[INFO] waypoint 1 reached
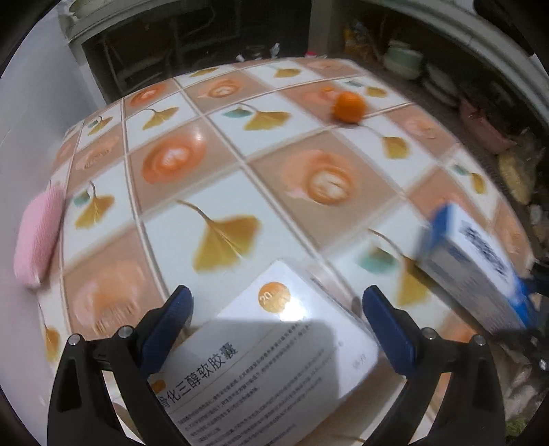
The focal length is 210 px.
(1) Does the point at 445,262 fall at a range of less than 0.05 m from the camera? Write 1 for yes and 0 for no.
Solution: 0
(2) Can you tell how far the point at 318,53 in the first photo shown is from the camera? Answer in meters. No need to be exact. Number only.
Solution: 0.69
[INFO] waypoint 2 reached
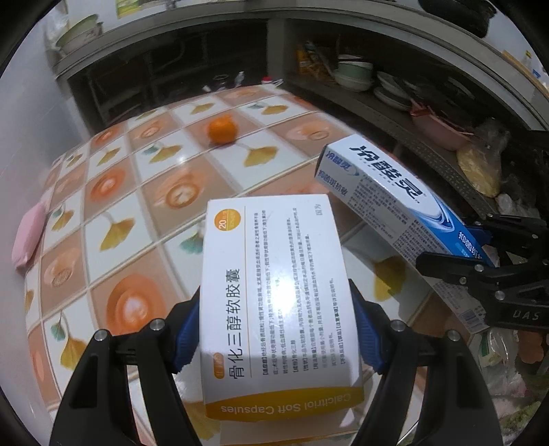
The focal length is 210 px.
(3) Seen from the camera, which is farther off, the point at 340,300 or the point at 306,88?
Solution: point at 306,88
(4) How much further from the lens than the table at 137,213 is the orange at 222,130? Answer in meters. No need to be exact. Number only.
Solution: 0.04
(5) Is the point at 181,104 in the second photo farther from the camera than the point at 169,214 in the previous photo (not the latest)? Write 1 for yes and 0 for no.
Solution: 1
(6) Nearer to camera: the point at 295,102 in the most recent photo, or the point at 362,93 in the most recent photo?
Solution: point at 295,102 in the most recent photo
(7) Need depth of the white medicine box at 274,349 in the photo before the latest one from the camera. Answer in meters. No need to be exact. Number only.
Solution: 0.11
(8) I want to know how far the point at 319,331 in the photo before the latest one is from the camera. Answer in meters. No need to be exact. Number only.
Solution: 0.11
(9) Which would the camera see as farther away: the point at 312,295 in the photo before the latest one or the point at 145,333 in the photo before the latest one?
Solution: point at 312,295 in the photo before the latest one
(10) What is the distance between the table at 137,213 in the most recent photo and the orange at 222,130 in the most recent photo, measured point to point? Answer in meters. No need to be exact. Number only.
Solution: 0.14
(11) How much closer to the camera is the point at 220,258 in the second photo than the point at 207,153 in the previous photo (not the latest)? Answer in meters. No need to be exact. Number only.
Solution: 0.09
